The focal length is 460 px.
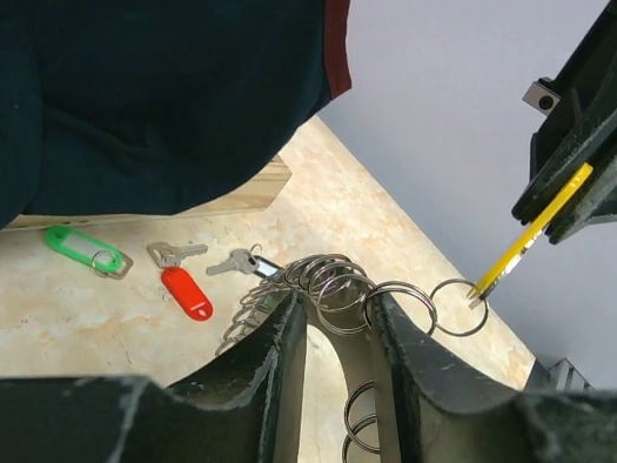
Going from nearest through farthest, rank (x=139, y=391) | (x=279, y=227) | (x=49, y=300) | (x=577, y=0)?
(x=139, y=391) → (x=49, y=300) → (x=279, y=227) → (x=577, y=0)

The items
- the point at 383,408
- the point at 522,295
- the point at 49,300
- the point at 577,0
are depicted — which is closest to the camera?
the point at 383,408

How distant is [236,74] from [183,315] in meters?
0.167

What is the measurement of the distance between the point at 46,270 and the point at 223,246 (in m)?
0.143

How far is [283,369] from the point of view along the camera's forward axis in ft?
0.301

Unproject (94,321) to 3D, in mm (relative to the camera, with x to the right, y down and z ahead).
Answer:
(-130, 55, 284)

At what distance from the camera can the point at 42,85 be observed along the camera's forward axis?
0.279m

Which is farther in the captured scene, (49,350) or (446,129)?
(446,129)

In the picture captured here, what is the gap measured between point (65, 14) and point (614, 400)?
328 mm

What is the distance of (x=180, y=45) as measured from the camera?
0.255 metres

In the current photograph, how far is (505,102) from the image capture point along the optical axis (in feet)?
2.193

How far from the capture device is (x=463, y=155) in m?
0.713

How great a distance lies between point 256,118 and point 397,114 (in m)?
0.531

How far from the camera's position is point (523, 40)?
0.644 m

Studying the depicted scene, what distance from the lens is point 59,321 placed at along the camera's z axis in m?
0.272

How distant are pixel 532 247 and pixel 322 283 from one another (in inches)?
24.10

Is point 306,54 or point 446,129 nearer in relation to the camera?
point 306,54

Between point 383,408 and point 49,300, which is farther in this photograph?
point 49,300

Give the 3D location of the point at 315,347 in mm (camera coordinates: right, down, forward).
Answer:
(6, 96, 380)

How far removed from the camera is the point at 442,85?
71.8cm

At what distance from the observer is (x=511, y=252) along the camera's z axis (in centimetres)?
12.2

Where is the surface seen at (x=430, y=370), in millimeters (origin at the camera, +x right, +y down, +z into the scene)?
(22, 25, 81)

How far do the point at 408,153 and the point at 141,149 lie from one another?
0.545 m
